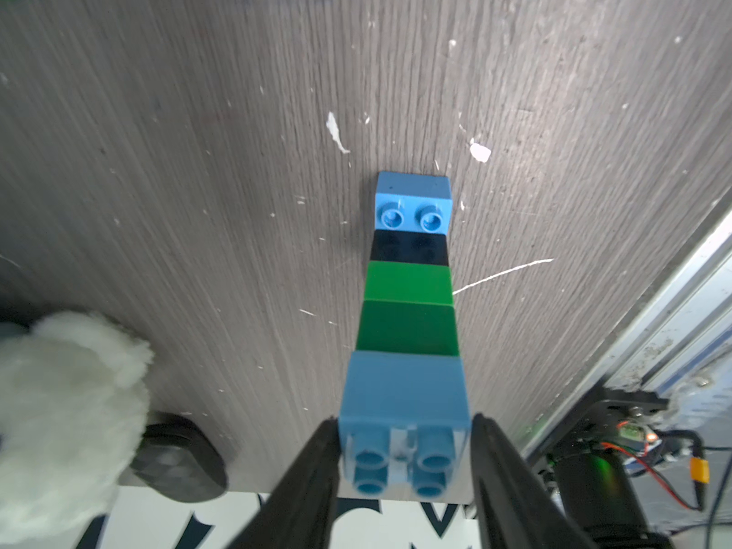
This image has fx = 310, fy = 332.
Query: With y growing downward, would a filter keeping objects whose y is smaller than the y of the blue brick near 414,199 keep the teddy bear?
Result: no
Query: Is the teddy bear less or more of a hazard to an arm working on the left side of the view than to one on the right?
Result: more
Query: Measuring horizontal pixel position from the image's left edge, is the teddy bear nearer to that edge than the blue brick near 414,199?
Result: yes
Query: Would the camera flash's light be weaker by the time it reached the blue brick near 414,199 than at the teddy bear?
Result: no
